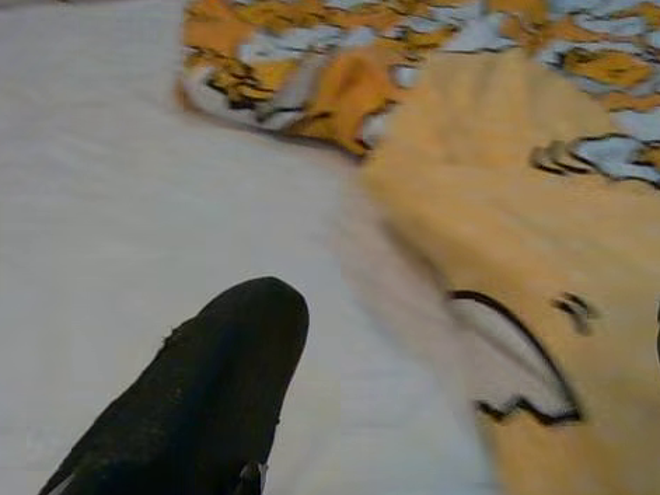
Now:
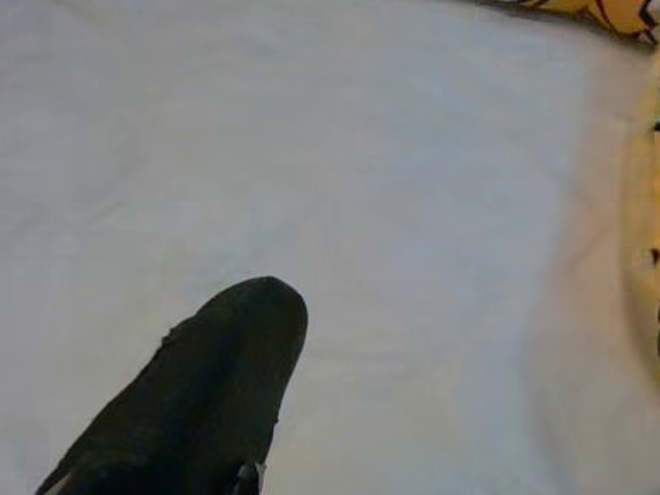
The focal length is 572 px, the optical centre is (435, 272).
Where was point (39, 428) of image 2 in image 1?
out of view
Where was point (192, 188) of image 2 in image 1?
out of view
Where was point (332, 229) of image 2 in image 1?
[57, 319]
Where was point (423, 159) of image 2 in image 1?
[157, 259]
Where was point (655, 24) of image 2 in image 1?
[368, 148]
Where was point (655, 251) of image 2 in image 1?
hidden
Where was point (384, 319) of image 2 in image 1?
[72, 391]
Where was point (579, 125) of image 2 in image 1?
[295, 228]
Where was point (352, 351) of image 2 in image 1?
[34, 419]
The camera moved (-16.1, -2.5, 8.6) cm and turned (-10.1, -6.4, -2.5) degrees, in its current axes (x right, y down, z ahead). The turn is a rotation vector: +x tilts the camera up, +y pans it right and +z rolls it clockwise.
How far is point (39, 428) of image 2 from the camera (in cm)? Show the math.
In image 1: out of view, so can't triangulate
Estimated depth ≈ 27.3 cm
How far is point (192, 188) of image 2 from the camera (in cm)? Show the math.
In image 1: out of view, so can't triangulate
Estimated depth ≈ 38.1 cm
